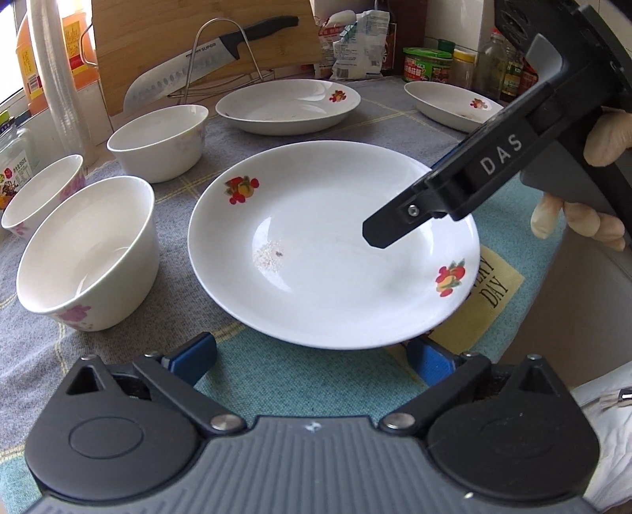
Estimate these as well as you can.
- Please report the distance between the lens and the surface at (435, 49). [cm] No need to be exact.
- 51 centimeters
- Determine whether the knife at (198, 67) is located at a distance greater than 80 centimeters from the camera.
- No
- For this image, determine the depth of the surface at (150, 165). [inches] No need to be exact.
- 9 inches
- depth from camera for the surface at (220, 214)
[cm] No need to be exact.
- 19 centimeters
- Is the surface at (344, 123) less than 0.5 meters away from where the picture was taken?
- Yes
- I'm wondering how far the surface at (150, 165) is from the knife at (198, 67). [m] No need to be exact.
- 0.22 meters
